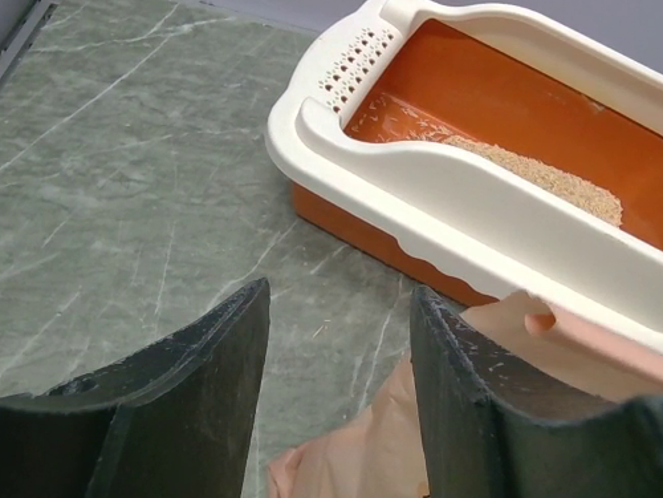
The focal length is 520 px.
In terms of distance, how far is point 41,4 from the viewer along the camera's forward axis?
0.595 meters

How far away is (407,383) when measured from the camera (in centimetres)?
23.8

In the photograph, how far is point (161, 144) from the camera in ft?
1.659

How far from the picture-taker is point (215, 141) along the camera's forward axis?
521mm

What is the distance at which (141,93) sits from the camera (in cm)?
53.4

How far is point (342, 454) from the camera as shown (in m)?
0.294

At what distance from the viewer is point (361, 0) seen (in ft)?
2.074

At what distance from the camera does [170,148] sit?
19.89 inches

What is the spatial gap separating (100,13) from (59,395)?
620 millimetres

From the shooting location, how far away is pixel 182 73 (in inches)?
22.11

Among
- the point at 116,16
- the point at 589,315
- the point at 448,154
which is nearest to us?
the point at 448,154

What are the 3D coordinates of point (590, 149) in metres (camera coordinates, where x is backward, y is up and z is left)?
(-0.552, 0.110, -0.286)

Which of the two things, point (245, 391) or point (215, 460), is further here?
point (245, 391)

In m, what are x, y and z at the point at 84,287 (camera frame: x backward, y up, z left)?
(-0.415, -0.030, 0.192)

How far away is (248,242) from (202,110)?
16.5cm

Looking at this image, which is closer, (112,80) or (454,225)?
(454,225)

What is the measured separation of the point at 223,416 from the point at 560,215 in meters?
0.301

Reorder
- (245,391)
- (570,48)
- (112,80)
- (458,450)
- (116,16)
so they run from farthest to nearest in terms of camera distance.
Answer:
(116,16)
(112,80)
(570,48)
(245,391)
(458,450)

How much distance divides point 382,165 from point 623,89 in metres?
0.291

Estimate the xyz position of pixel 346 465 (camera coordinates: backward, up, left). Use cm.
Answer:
(-28.8, -11.9, -0.9)

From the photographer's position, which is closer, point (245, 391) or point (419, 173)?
point (245, 391)

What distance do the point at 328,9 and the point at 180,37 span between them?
18.7 centimetres

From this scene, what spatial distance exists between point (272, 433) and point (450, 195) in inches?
8.51
